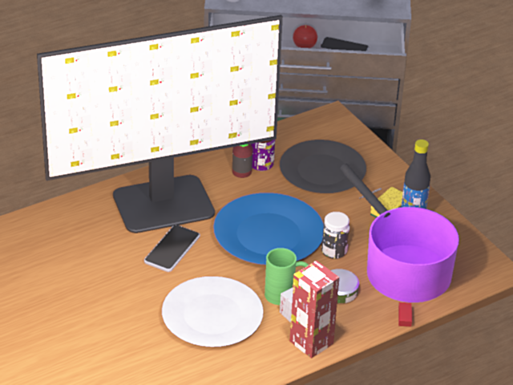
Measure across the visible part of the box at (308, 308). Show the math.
Real size ≈ 9.4 cm
Edges: (292, 307), (336, 311)
Size in the image = √((336 - 292)² + (311 - 307)²) = 44 px
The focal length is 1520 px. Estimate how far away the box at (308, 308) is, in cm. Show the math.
Depth = focal length × real size / size in the image = 1520 × 9.4 / 44 = 324.7 cm
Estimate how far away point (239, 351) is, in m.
3.292
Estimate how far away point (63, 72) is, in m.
3.329
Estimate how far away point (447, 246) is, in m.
3.505
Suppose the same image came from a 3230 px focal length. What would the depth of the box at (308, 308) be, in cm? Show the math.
Depth = focal length × real size / size in the image = 3230 × 9.4 / 44 = 690.0 cm
